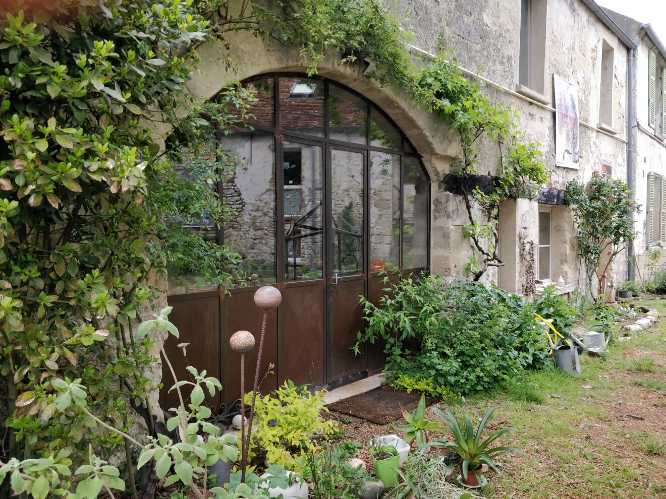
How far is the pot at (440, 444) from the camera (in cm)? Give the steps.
Edge pixels: (427, 451), (450, 451)
Actual span: about 14.9 cm
Apparent span = 450 - 427 = 23 px
Focal length: about 460 px
Distance = focal length * actual span / apparent span = 460 * 14.9 / 23 = 298.0 cm
